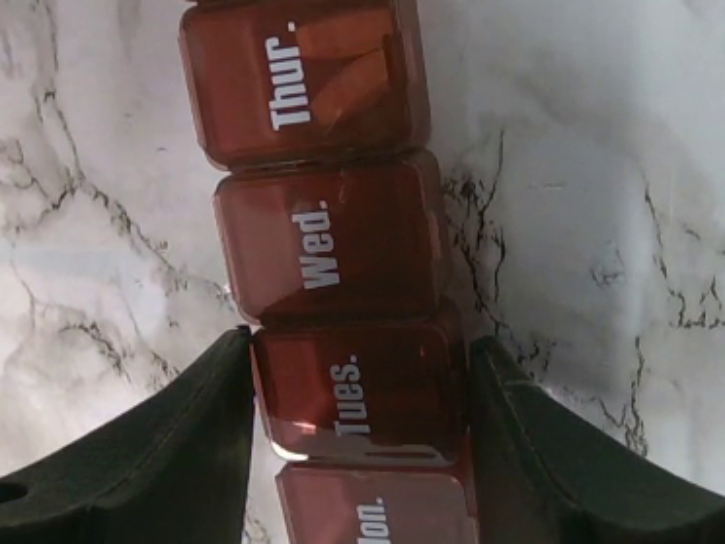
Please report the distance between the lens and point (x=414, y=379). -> roughly 13.4 cm
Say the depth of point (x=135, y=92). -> roughly 16.3 cm
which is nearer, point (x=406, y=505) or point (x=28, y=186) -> point (x=406, y=505)
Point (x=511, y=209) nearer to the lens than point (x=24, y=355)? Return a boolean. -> true
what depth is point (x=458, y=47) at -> roughly 13.6 cm
